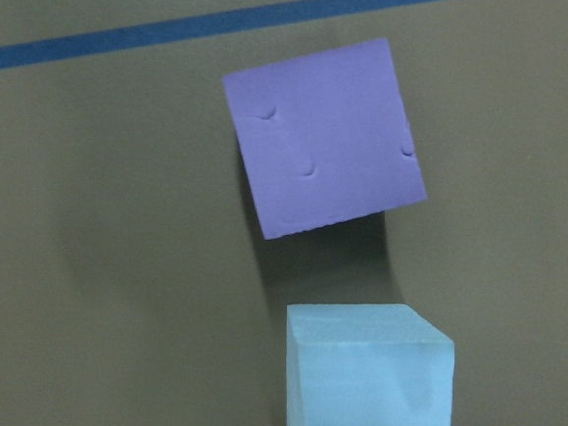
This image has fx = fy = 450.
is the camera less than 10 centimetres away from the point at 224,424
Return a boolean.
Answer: False
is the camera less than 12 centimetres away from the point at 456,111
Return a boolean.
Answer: False
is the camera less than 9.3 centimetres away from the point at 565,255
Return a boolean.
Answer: False
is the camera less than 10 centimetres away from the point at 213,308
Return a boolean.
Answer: False
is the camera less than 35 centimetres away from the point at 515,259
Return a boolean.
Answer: True
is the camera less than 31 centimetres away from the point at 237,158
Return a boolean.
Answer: True
